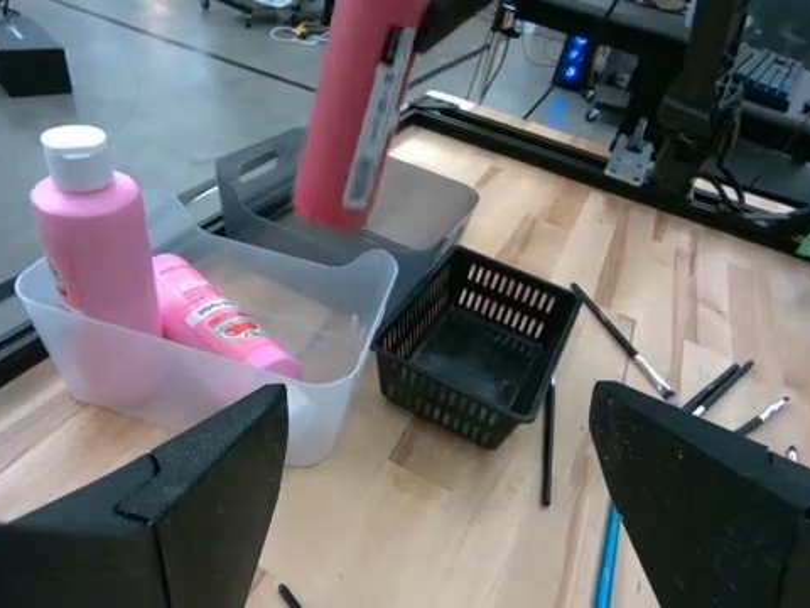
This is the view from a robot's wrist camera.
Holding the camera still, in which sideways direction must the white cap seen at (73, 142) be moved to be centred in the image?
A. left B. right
B
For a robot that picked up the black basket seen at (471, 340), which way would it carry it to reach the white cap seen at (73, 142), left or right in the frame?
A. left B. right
A
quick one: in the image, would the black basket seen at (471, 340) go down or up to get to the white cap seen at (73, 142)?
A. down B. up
B
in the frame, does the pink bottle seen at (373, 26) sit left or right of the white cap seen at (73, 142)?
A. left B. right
B
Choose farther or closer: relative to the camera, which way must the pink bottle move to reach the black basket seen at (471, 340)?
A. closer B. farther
B
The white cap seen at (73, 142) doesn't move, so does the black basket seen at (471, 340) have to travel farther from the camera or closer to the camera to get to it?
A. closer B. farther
A
